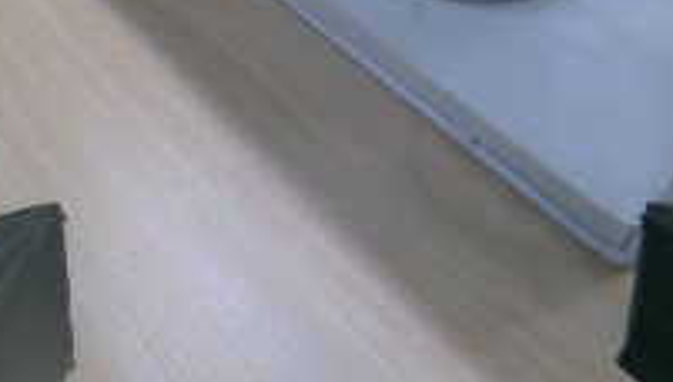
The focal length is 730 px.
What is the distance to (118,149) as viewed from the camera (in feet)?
0.698

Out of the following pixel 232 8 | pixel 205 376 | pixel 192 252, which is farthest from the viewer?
pixel 232 8

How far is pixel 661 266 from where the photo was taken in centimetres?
9.5

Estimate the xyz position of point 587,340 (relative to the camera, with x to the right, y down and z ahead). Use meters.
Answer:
(0.061, 0.037, 0.183)

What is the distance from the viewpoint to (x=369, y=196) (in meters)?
0.207

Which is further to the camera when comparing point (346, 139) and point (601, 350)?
point (346, 139)

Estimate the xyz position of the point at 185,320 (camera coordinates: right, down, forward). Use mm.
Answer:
(-38, 32, 179)

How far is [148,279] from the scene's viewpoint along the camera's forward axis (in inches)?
7.30

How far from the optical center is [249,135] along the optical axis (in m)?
0.219

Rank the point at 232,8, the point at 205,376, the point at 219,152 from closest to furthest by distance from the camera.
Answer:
1. the point at 205,376
2. the point at 219,152
3. the point at 232,8

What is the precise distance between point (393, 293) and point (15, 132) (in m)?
0.124

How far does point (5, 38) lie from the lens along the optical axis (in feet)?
0.793

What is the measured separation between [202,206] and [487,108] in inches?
3.32

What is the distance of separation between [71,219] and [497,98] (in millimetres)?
124

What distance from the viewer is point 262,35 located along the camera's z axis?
0.248 meters

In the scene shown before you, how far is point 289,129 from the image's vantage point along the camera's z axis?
221 mm

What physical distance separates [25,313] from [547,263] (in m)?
0.146

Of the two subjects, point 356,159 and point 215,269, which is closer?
point 215,269

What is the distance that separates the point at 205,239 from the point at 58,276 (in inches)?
4.00

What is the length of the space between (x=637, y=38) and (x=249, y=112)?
0.122 metres

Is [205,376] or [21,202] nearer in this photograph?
[205,376]

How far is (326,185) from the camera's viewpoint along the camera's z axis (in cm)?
20.8

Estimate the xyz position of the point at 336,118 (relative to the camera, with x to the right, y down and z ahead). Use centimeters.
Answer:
(0.0, -2.2, 22.5)
